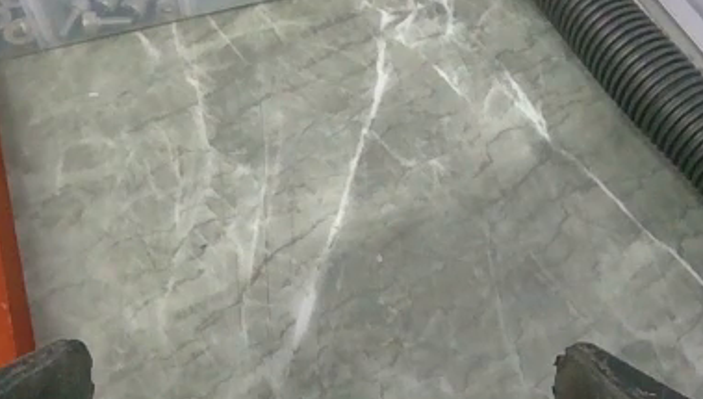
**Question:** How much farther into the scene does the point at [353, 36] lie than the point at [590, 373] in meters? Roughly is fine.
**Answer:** ~0.18 metres

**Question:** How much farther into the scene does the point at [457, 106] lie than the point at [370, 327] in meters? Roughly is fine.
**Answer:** ~0.05 metres

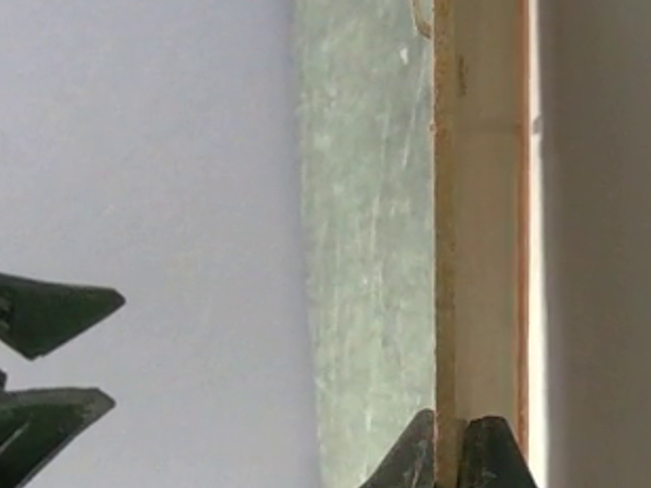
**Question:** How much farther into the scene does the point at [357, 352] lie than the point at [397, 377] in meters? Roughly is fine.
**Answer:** ~0.10 metres

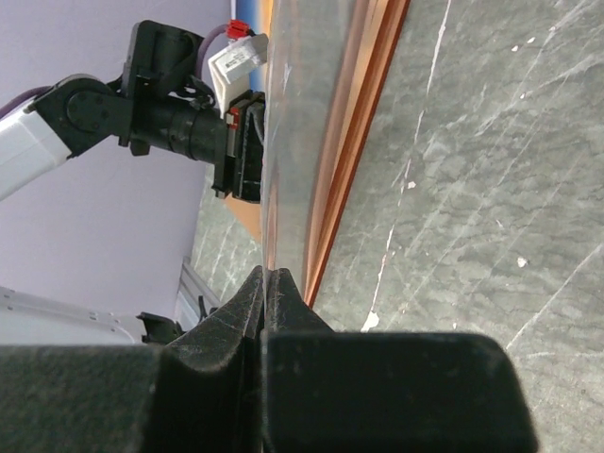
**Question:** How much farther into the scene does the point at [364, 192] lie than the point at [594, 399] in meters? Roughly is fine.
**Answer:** ~0.17 metres

